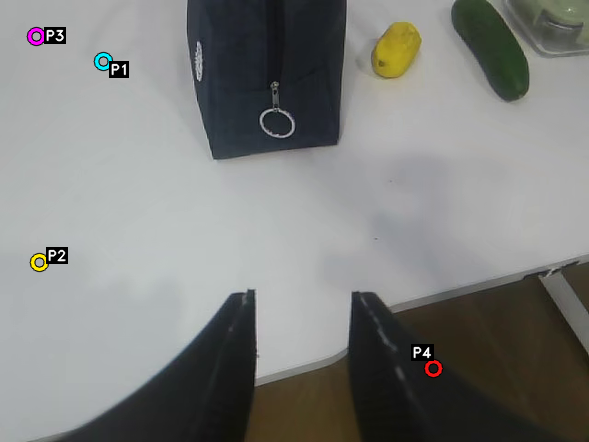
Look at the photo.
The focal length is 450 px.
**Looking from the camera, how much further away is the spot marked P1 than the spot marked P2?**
149 mm

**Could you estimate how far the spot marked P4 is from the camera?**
81 mm

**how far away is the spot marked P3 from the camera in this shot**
555 mm

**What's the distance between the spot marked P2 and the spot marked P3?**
327 mm

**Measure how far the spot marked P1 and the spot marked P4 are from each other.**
542 mm

